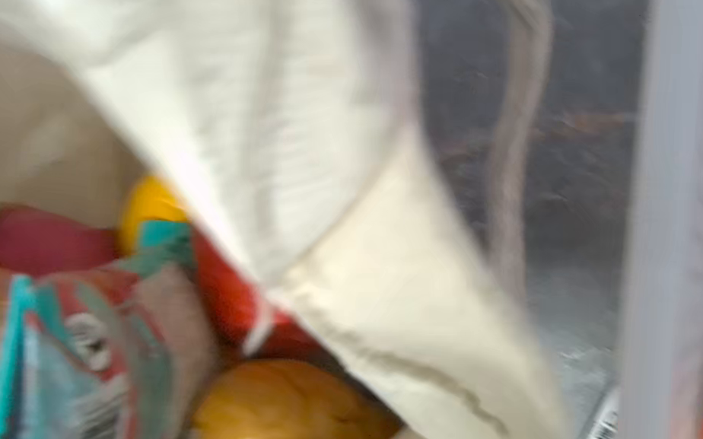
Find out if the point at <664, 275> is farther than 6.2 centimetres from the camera yes
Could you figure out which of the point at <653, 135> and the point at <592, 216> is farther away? the point at <592, 216>
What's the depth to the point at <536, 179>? 22.5 centimetres
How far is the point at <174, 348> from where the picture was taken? 21.2 centimetres
